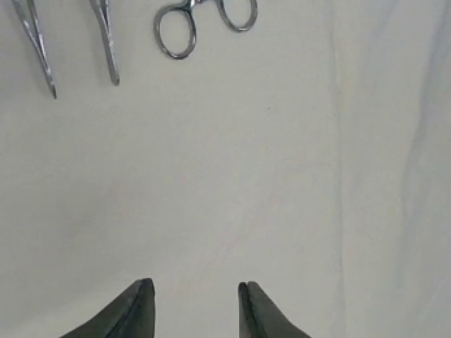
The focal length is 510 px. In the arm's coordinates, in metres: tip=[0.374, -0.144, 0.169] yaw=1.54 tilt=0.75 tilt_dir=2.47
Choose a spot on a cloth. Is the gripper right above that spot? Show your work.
Cloth: at (193, 200)
Spot straight below the gripper: (71, 188)
Gap right in the image: about 0.074 m
Gap up in the image: about -0.016 m
Image right, in the arm's axes = (cos(yaw), sin(yaw)) = (cos(1.54), sin(1.54)) = (0.031, 1.000)
Image up, in the arm's axes = (-sin(yaw), cos(yaw)) = (-1.000, 0.031)
Move = gap right * image right + gap up * image up = 0.074 * (0.031, 1.000) + (-0.016) * (-1.000, 0.031) = (0.018, 0.074) m
Goal = tip + move = (0.374, -0.144) + (0.018, 0.074) = (0.392, -0.070) m
Length of the move = sqrt(0.018^2 + 0.074^2) = 0.076 m
Lined up (within 0.02 m)? 0.076 >= 0.02, so no
